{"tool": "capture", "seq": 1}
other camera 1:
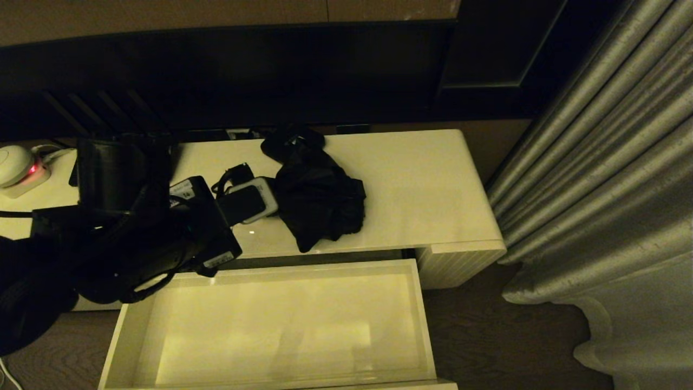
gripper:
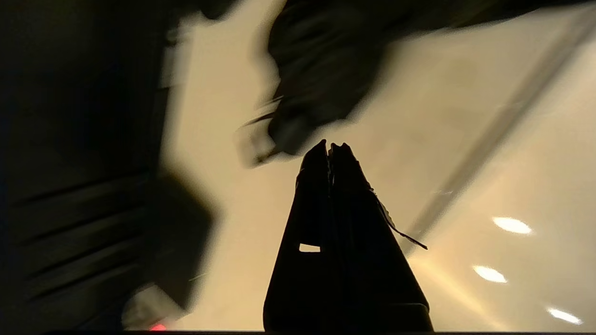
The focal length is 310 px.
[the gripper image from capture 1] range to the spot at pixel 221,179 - 0.32 metres
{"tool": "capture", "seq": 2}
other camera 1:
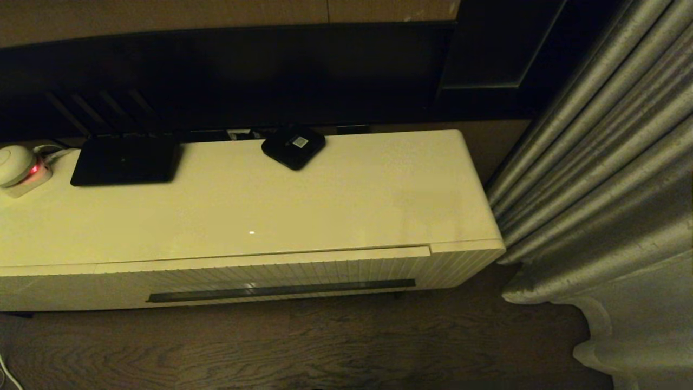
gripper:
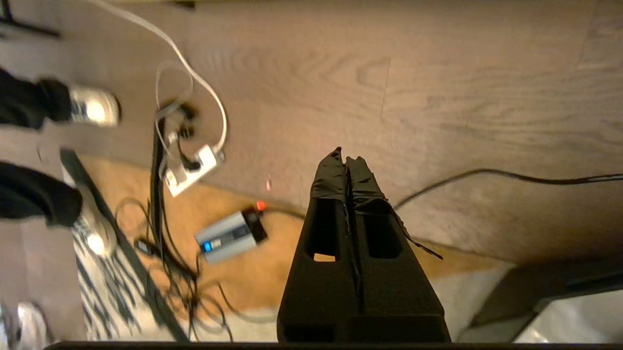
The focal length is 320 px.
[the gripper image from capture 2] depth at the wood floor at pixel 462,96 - 0.61 metres
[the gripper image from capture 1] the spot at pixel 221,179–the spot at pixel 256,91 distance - 0.10 metres
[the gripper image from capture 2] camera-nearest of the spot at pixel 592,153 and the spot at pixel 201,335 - The spot at pixel 592,153
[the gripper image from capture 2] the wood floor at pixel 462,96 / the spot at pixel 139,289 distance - 1.32 metres
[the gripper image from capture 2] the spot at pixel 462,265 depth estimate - 0.67 metres
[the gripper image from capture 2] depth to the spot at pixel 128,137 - 1.10 metres
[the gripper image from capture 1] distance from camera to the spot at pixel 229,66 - 0.27 metres
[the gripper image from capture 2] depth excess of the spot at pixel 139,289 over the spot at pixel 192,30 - 0.38 metres
